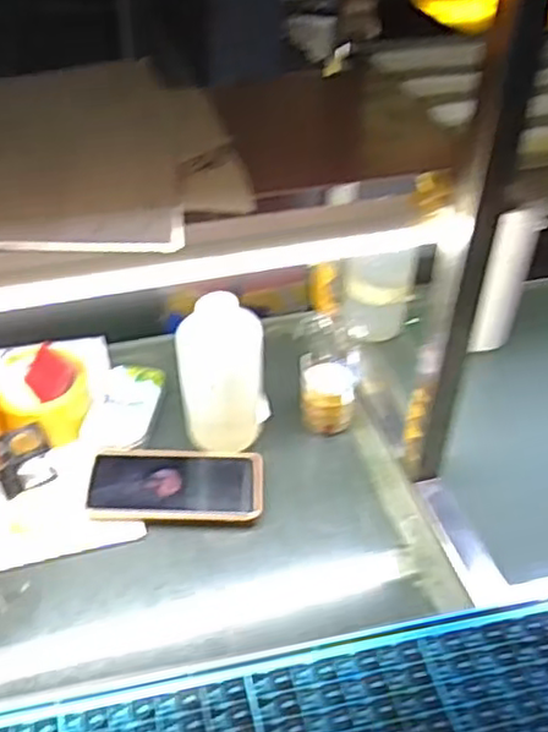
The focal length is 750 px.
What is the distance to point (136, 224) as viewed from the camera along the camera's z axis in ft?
1.57

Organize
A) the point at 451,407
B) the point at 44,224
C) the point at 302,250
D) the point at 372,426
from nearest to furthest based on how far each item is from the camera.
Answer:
the point at 44,224, the point at 302,250, the point at 451,407, the point at 372,426

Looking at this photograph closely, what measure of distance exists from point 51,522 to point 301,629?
0.813 ft

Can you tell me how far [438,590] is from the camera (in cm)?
66.3

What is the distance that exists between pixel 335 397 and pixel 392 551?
0.540 feet

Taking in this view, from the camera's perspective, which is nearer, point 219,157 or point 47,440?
point 219,157

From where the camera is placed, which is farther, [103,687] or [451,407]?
[451,407]

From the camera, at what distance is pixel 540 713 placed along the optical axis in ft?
1.88

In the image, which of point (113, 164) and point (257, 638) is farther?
point (257, 638)

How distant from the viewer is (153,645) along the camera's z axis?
0.59 metres

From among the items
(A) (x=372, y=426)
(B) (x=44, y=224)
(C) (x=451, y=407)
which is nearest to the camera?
(B) (x=44, y=224)

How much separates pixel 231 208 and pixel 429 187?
181mm

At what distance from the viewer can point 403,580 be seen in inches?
26.44

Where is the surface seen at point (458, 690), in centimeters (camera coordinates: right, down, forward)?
(14.0, 24.8, 57.8)

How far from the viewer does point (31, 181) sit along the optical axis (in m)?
0.52

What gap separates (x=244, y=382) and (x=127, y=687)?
0.27 m

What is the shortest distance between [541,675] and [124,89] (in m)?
0.58

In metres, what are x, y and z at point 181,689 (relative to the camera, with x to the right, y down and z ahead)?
(-0.071, 0.248, 0.570)

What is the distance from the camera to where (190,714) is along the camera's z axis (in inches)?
21.89

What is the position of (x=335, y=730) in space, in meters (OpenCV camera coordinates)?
(0.045, 0.268, 0.553)

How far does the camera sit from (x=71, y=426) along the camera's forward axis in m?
0.74

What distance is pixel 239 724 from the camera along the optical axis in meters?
0.55

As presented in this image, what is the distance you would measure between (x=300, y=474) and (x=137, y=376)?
0.694ft
